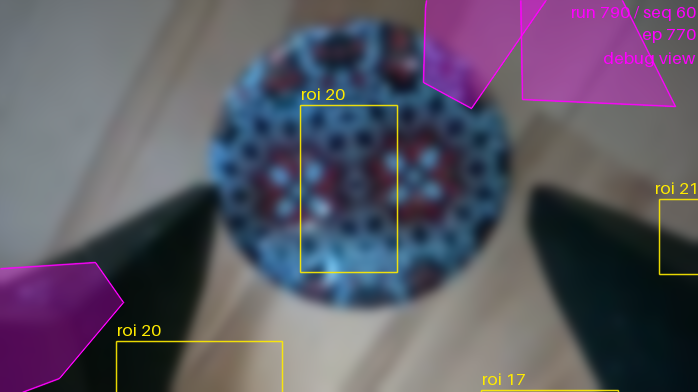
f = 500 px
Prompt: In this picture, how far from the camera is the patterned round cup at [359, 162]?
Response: 105 millimeters

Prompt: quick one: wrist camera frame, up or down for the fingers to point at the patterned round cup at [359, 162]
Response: up

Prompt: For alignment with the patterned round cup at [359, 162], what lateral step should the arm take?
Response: 3 millimeters to the left

